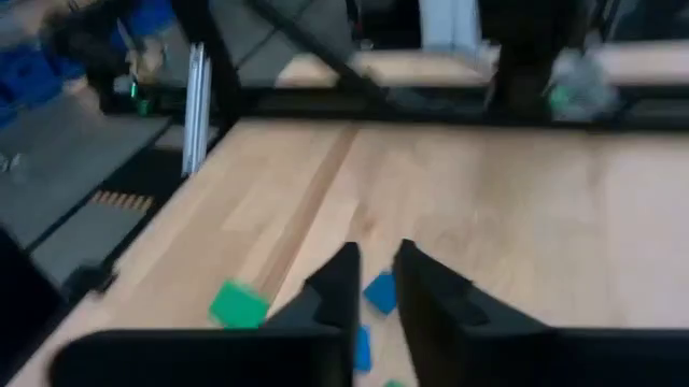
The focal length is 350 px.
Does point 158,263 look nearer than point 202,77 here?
Yes

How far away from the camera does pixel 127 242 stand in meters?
0.367

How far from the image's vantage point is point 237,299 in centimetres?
26.7

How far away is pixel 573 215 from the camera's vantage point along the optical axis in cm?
28.4

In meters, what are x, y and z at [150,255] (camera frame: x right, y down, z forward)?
(-0.197, 0.061, 0.349)

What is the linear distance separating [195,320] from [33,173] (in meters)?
2.429

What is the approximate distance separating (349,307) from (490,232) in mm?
253

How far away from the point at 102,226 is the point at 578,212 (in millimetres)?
1814

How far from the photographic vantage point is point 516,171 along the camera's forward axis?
33.1 cm

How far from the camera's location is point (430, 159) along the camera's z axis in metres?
0.367

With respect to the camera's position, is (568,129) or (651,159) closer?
(651,159)

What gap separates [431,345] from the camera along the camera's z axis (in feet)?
0.239

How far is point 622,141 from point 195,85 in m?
0.472

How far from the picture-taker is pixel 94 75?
0.547 metres

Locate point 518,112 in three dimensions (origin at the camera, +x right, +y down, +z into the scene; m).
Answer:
(0.181, -0.087, 0.364)

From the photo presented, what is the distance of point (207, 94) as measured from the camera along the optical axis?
443 millimetres

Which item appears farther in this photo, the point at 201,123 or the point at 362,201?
the point at 201,123
